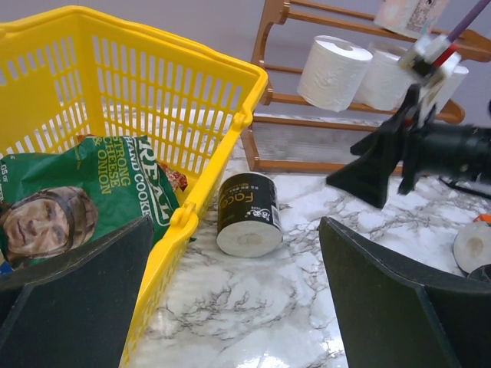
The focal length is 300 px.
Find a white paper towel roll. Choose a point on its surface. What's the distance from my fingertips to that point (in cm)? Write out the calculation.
Where the fingertips would meet: pixel (234, 225), depth ≈ 14.9 cm
White paper towel roll: pixel (336, 67), depth ≈ 51.9 cm
Ahead = object depth − fingertip depth = 51.9 − 14.9 = 37.0 cm
Right of the fingertips ≈ 16.1 cm
Down from the fingertips ≈ -22.8 cm
Total distance = √(ahead² + right² + down²) = √(37.0² + 16.1² + (-22.8)²) = 46.3 cm
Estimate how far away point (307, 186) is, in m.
0.651
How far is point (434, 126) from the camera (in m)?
0.305
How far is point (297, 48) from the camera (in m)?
0.682
